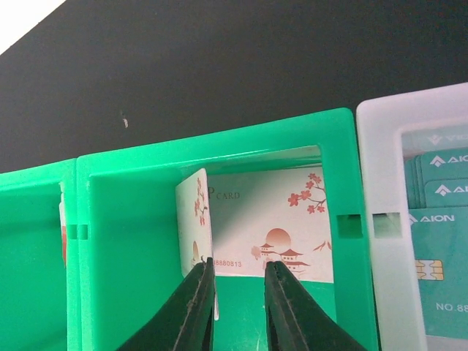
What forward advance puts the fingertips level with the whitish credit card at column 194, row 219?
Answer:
Counting only the direction the gripper points, the whitish credit card at column 194, row 219 is ahead of the jaw tips by 0.05 metres.
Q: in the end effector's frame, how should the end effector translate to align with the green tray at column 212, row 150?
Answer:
Lining the jaws up with the green tray at column 212, row 150 requires a translation of 0.01 metres to the left and 0.04 metres up.
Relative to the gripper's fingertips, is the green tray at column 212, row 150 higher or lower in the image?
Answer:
In the image, the green tray at column 212, row 150 appears higher than the gripper's fingertips.
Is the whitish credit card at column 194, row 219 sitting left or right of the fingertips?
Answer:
In this image, the whitish credit card at column 194, row 219 sits on the gripper's left.
